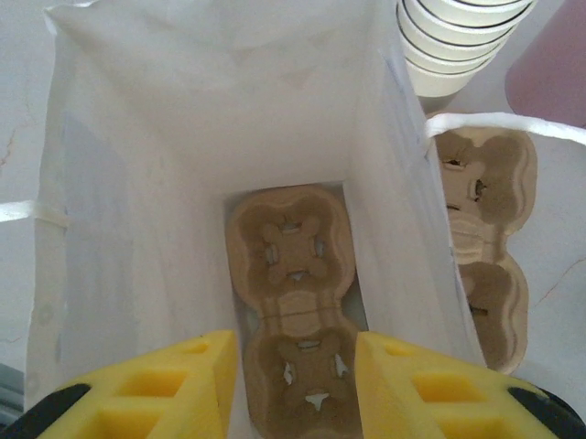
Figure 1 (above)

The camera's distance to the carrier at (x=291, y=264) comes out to 34 cm.
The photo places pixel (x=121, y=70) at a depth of 15 cm.
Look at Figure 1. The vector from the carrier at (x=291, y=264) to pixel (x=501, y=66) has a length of 32 cm.
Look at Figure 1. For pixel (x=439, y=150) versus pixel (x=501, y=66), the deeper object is pixel (x=501, y=66).
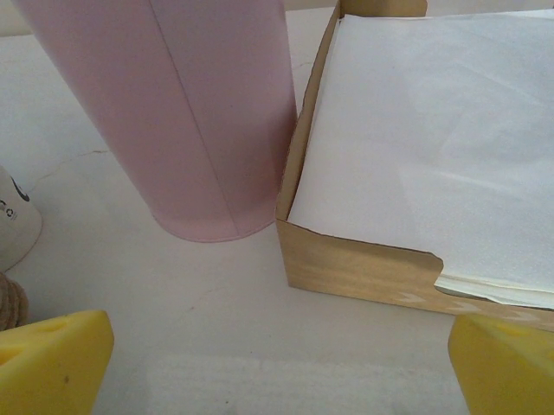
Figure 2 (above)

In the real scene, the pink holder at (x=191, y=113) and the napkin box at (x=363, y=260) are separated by 9 cm, point to point.
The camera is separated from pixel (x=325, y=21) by 35 cm.
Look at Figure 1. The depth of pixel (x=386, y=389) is 7 cm.
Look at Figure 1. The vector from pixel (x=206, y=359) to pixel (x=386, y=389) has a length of 4 cm.
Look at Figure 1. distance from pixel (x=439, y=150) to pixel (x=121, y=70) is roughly 27 cm
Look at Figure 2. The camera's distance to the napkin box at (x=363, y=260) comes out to 13 cm.
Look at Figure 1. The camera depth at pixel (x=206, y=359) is 7 cm.
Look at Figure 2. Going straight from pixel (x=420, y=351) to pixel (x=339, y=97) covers 14 cm.
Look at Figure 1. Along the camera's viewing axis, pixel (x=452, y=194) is 32 cm out.
